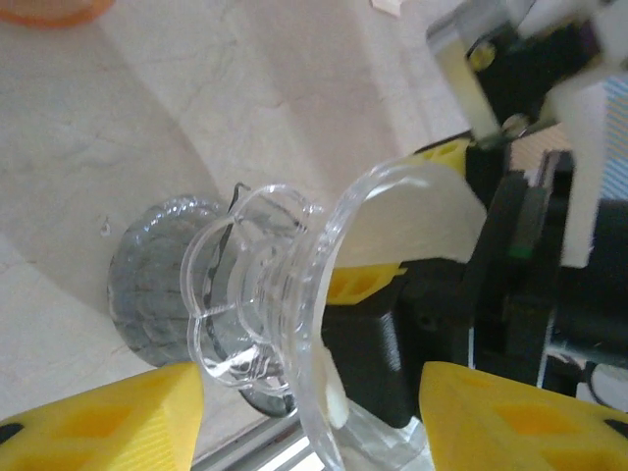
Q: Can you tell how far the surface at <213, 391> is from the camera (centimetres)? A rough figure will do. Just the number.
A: 27
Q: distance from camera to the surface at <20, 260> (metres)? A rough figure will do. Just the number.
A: 0.19
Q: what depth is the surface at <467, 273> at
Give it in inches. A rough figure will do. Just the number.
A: 4
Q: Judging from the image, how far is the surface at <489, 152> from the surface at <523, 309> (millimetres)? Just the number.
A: 94
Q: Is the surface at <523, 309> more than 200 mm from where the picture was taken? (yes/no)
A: No.
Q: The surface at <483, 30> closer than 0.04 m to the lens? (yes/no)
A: No.
